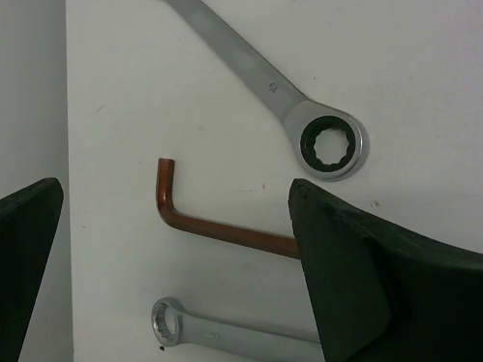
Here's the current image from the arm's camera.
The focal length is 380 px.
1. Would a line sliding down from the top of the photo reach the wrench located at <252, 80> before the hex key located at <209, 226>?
yes
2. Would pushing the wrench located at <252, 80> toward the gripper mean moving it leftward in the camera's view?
yes
